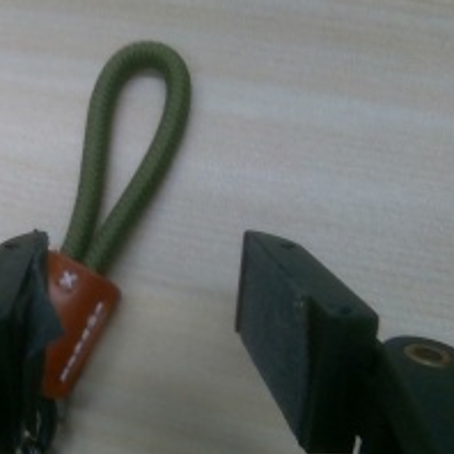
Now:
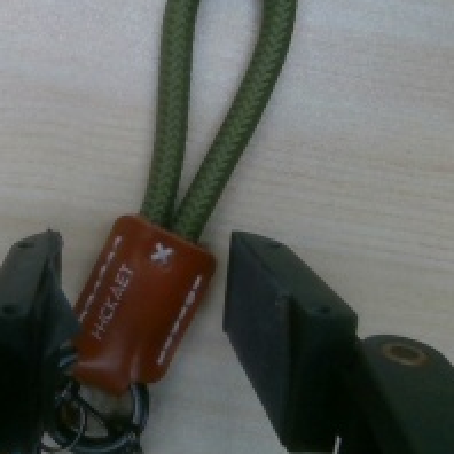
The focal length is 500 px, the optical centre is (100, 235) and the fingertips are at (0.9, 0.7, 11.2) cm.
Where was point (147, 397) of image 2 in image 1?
[53, 417]
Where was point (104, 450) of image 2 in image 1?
out of view
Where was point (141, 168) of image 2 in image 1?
[65, 218]
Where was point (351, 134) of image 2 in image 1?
[245, 194]
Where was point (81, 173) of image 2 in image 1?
[22, 221]
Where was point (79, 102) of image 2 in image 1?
[24, 167]
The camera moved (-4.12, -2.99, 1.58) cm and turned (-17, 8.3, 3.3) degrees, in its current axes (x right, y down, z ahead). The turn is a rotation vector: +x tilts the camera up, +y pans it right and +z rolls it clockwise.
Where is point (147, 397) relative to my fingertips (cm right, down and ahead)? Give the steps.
In image 1: (53, 417)
Lens distortion: small
With the camera's turn undone = (53, 417) rotated by (17, -8.3, -3.3) degrees = (-11, 268)
Parallax in x = -11 − 147 = -158 px
Pixels from centre = -11 − 100 = -111 px
Depth = (focal length × move right − pixels from centre × move ahead) / parallax = (500 × (-4.12) − (-111) × 1.58) / (-158) = (-2060 − (-175.38)) / (-158) = -1884.62 / (-158) = 11.9 cm
Right of the camera = (x − centre x) × depth / focal length = (147 − 100) × 11.9 / 500 = 1.1 cm
Down from the camera = (y − centre y) × depth / focal length = (397 − 235) × 11.9 / 500 = 3.9 cm
Offset = (right, down, depth) − fingertips = (1.1, 3.9, 11.9) − (0.9, 0.7, 11.2) = (0.2, 3.2, 0.7) cm
Is that point where the fingertips would close? no
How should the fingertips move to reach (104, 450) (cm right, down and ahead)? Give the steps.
In image 1: out of view, so can't triangulate
Depth ≈ 12.1 cm
Right of the camera = (x − centre x) × depth / focal length = (104 − 100) × 12.1 / 500 = 0.1 cm
Down from the camera = (y − centre y) × depth / focal length = (450 − 235) × 12.1 / 500 = 5.2 cm
Offset = (right, down, depth) − fingertips = (0.1, 5.2, 12.1) − (0.9, 0.7, 11.2) = (-0.8, 4.5, 0.9) cm
Is that point where the fingertips would close? no
